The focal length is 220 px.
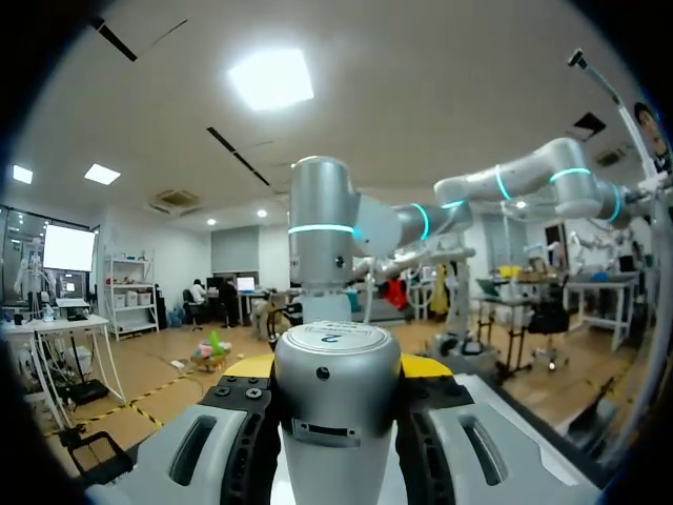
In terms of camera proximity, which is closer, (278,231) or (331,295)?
(331,295)

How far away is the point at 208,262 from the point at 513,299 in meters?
6.625

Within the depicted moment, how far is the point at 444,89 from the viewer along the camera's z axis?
4.825 ft

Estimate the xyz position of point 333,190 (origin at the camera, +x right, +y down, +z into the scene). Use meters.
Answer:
(-0.011, -0.098, 0.305)

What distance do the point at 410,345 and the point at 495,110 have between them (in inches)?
124.25

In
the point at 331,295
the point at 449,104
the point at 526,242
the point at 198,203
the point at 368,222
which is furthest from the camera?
the point at 526,242

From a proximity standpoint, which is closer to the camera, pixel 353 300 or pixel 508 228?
pixel 353 300

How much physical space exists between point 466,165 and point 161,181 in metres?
4.828

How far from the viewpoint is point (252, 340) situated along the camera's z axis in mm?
3442

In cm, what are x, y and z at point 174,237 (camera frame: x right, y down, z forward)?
(-409.7, -56.5, 430.4)

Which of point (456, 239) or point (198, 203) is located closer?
point (456, 239)

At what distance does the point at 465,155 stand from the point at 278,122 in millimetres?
2532

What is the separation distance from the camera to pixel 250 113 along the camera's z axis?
5.627 ft

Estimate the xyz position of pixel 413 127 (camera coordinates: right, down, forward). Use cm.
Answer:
(82.6, -152.2, 214.0)

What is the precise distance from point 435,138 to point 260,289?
15.786ft

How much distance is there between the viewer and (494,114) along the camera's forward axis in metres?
1.616

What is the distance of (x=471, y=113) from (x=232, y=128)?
2589 mm

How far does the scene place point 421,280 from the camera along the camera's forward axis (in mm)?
5035

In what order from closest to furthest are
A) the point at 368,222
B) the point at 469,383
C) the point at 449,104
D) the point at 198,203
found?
the point at 368,222 → the point at 469,383 → the point at 449,104 → the point at 198,203

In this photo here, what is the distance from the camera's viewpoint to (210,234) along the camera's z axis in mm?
5389

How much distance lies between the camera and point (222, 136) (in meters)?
1.962

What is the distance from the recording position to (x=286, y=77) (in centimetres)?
127.4

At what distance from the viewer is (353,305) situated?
1823 mm
